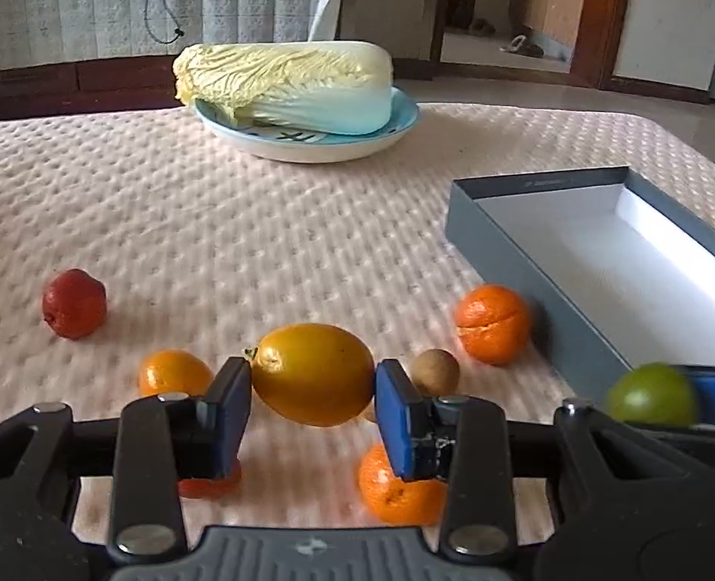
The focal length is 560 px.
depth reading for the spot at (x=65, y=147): 44.5 cm.
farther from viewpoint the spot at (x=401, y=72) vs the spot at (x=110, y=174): The spot at (x=401, y=72).
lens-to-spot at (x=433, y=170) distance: 47.3 cm.
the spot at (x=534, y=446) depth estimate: 9.6 cm.
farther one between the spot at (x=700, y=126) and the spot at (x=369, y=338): The spot at (x=700, y=126).
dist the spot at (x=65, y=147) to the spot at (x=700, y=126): 291.3 cm.
